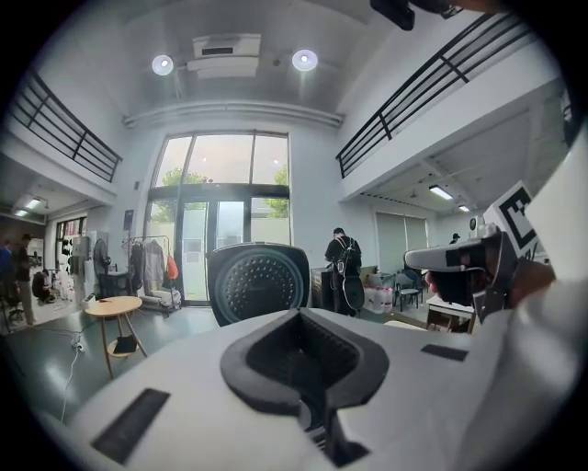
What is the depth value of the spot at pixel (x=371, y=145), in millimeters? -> about 2236 millimeters
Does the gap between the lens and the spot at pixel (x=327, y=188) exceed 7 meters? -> nope
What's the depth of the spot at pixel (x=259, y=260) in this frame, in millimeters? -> about 344 millimeters
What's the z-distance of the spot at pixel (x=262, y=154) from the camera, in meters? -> about 3.178 meters
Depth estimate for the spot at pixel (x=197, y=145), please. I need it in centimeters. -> about 277.3 centimeters
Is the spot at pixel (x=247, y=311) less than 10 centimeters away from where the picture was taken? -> nope
